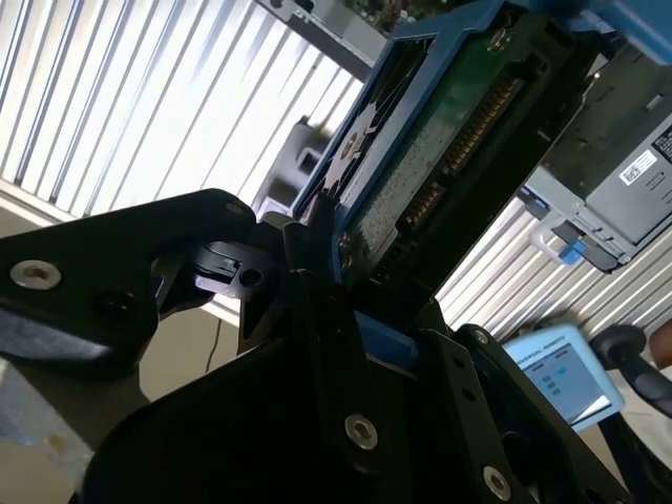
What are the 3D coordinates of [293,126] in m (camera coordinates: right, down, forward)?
(-0.045, -0.135, 0.456)

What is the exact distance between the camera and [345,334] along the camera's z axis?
0.284ft

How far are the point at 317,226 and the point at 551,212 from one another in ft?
0.956

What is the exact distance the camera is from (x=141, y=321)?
6.9 centimetres

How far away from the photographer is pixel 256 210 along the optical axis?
492mm

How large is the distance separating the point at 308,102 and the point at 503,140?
0.381 metres

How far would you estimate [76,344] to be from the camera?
2.47 inches

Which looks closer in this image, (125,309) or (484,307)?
(125,309)

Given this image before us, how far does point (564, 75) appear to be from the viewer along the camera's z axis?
0.093 meters

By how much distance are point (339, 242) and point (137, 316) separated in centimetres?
7.1

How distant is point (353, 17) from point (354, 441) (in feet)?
0.872

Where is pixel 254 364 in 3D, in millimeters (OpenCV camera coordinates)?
(-15, 22, 80)

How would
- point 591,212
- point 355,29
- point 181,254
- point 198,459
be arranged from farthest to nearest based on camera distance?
point 591,212, point 355,29, point 181,254, point 198,459

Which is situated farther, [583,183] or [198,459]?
[583,183]

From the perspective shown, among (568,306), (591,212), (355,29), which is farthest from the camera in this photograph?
(568,306)

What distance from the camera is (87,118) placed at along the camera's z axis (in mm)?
456

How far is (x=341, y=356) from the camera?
0.263 feet

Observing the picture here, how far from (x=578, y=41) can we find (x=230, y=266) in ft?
0.318

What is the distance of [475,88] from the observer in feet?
0.335

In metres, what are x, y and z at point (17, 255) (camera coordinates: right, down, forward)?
(-0.053, 0.001, 0.069)

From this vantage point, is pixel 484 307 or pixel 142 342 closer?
pixel 142 342

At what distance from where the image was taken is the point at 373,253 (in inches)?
4.45

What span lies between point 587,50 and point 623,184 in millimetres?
285
